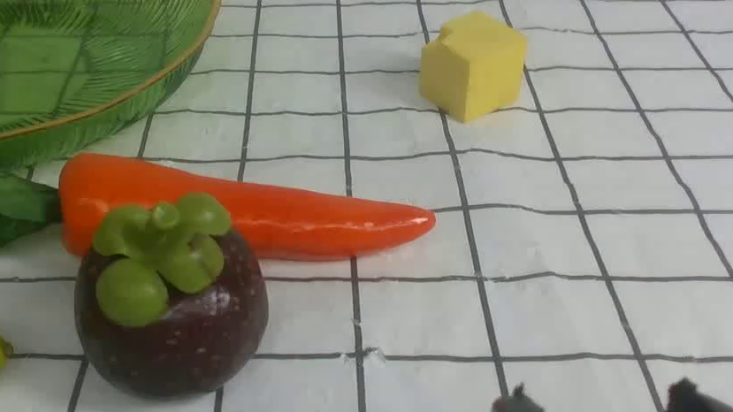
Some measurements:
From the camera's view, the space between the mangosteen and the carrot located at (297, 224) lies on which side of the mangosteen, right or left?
right

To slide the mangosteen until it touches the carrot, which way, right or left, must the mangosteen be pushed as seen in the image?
right

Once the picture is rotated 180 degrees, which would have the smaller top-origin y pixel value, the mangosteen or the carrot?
the mangosteen

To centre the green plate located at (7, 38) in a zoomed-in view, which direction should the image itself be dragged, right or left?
right

